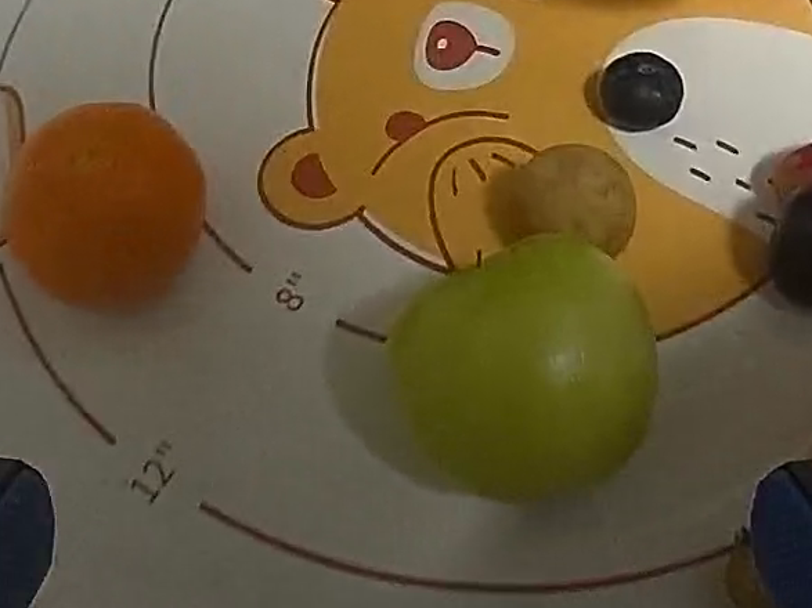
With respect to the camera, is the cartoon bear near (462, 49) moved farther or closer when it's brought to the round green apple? closer
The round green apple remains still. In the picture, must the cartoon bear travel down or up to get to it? down
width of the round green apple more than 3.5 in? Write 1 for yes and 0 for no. 0
